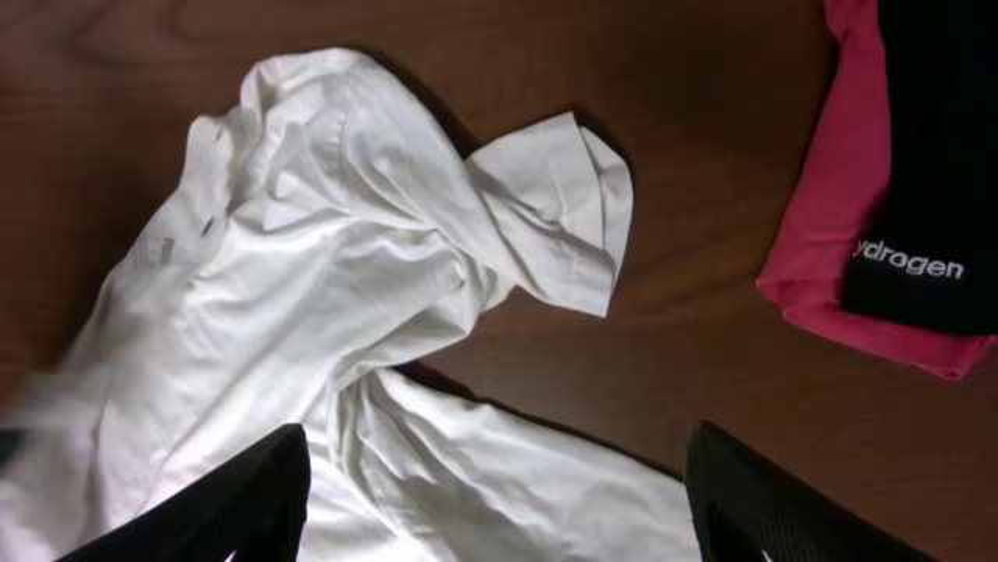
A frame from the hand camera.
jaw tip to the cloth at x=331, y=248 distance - 26 cm
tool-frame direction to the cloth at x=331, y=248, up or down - down
